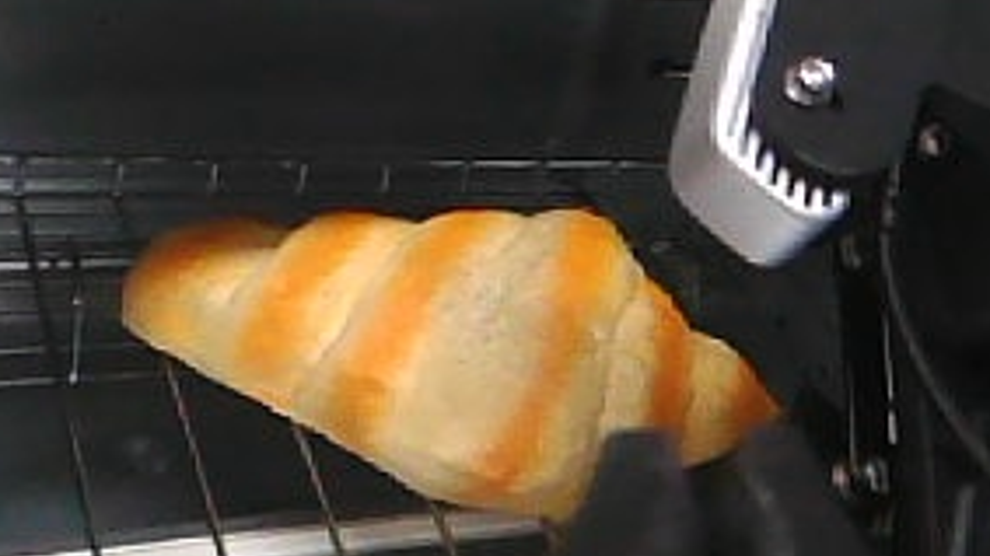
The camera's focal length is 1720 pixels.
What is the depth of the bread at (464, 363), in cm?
38.1
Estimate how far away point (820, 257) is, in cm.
28.7
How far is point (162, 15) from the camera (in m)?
0.543
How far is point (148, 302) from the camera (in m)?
0.381
